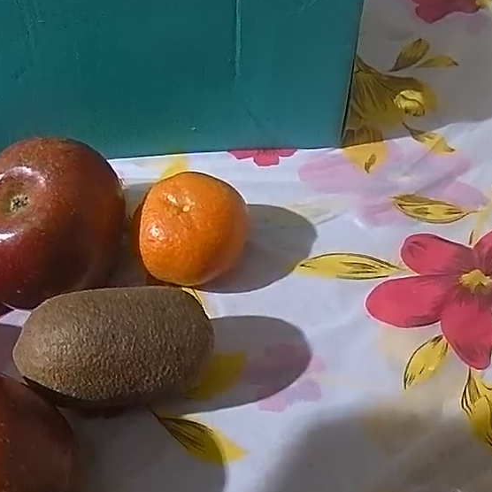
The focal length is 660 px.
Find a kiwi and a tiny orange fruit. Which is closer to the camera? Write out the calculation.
Kiwi: at (103, 349), depth ≈ 20.2 cm
Tiny orange fruit: at (192, 220), depth ≈ 24.0 cm
Compare the depths: 20.2 < 24.0
Answer: kiwi
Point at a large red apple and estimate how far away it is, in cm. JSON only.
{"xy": [45, 212], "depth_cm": 22.2}
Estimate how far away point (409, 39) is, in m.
0.37
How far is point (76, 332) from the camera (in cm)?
20.2
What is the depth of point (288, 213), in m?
0.29
